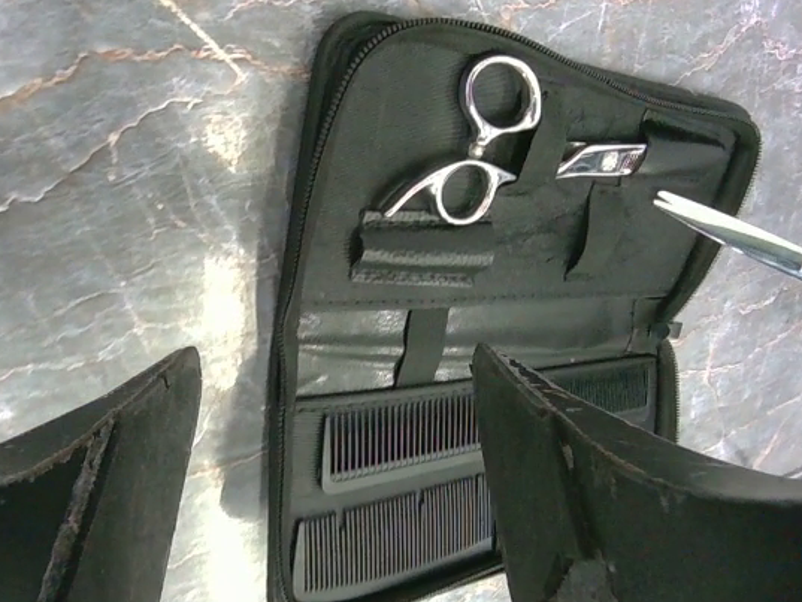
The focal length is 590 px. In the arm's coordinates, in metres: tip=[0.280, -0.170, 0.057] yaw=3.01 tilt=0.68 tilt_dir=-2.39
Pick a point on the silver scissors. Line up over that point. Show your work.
Silver scissors: pixel (486, 133)
Spot straight below the gripper: (272, 301)
Error right in the picture ≈ 0.071 m
Error up in the picture ≈ 0.050 m
Picture right, in the arm's axes = (cos(yaw), sin(yaw)) = (cos(3.01), sin(3.01)) = (-0.991, 0.131)
Picture up, in the arm's axes = (-sin(yaw), cos(yaw)) = (-0.131, -0.991)
Move = error right * picture right + error up * picture up = 0.071 * (-0.991, 0.131) + 0.050 * (-0.131, -0.991) = (-0.077, -0.040) m
Goal = tip + move = (0.280, -0.170) + (-0.077, -0.040) = (0.203, -0.210) m
Length of the move = sqrt((-0.077)^2 + (-0.040)^2) = 0.087 m
Already lined up (within 0.02 m)? 0.087 >= 0.02, so no
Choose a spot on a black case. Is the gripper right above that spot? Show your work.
Black case: pixel (575, 278)
Spot straight below the gripper: (272, 301)
Error right in the picture ≈ 0.134 m
Error up in the picture ≈ -0.015 m (measured in the arm's xy plane; from this camera angle, the point appears above the landing spot)
Picture right, in the arm's axes = (cos(yaw), sin(yaw)) = (cos(3.01), sin(3.01)) = (-0.991, 0.131)
Picture up, in the arm's axes = (-sin(yaw), cos(yaw)) = (-0.131, -0.991)
Move = error right * picture right + error up * picture up = 0.134 * (-0.991, 0.131) + (-0.015) * (-0.131, -0.991) = (-0.131, 0.032) m
Goal = tip + move = (0.280, -0.170) + (-0.131, 0.032) = (0.149, -0.138) m
Length of the move = sqrt((-0.131)^2 + 0.032^2) = 0.135 m
Lined up (within 0.02 m)? 0.135 >= 0.02, so no
